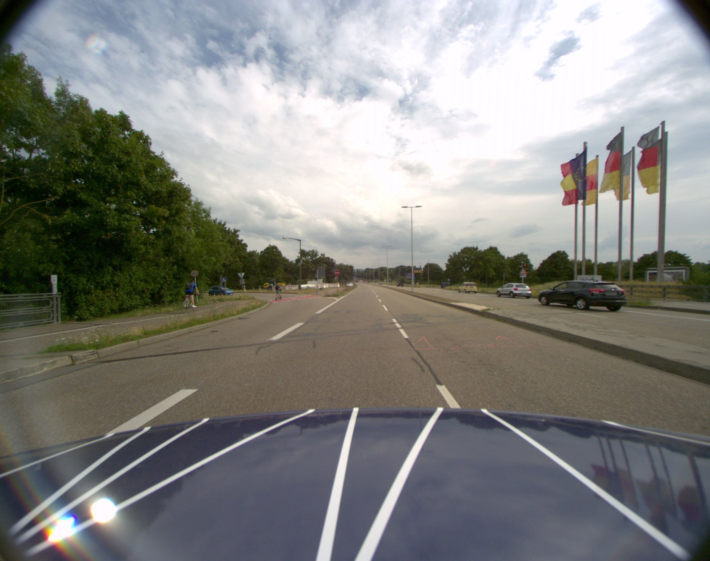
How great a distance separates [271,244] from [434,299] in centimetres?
5894

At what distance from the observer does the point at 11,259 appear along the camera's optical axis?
7.96 meters

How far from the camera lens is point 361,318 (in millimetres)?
11402

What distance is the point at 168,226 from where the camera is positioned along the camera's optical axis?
11998mm

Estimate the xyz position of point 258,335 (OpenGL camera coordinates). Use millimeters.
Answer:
(-3285, -1728, -8336)

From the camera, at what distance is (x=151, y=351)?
21.4 ft

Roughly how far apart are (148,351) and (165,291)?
11.2m

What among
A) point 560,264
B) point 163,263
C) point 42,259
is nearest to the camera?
point 42,259

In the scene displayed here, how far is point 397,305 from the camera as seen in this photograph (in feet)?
47.4

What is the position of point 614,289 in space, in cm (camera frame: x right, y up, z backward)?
(1181, -27, -1140)

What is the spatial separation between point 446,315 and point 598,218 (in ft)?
142

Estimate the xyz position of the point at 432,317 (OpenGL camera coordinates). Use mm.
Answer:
(2971, -1320, -9737)

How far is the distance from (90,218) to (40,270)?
7.50 ft

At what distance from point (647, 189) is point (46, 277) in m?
52.6

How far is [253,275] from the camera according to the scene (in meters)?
69.3

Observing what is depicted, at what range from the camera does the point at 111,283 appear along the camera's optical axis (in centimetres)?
1081

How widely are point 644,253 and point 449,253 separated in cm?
5072

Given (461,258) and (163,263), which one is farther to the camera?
(461,258)

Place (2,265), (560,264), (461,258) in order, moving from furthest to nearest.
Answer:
(560,264) > (461,258) > (2,265)

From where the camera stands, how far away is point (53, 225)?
8135 mm

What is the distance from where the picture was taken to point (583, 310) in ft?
39.3

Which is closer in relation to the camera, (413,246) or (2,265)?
(2,265)
